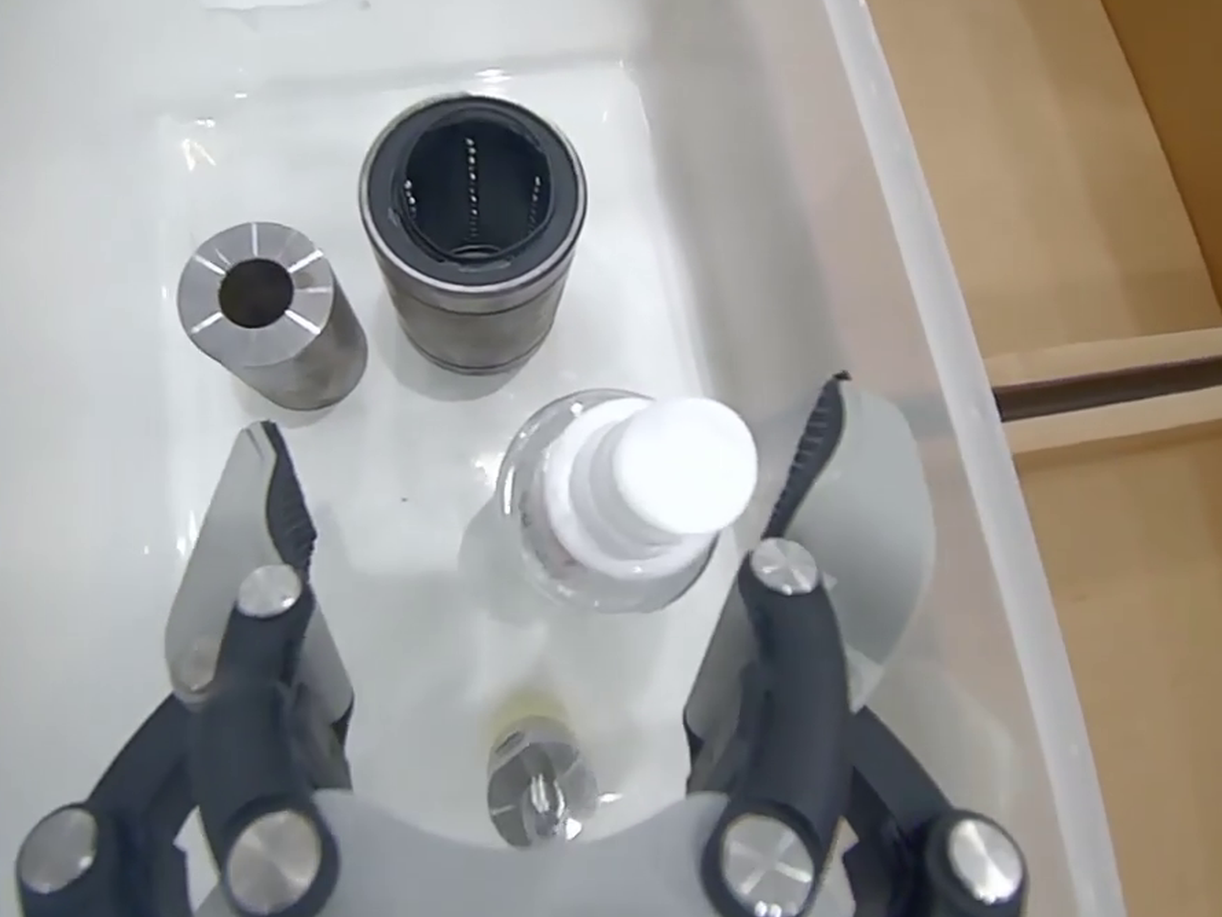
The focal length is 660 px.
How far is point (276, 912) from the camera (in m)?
0.053
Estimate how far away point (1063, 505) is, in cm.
21.6
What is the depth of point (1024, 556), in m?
0.113
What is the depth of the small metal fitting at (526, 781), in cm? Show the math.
True span ≈ 2.3 cm
Edge pixels: (487, 790), (590, 769)
Span in the image = √((590 − 487)² + (790 − 769)²) = 105 px
Distance from the camera = focal length × true span / span in the image = 660 × 2.3 / 105 = 14.5 cm
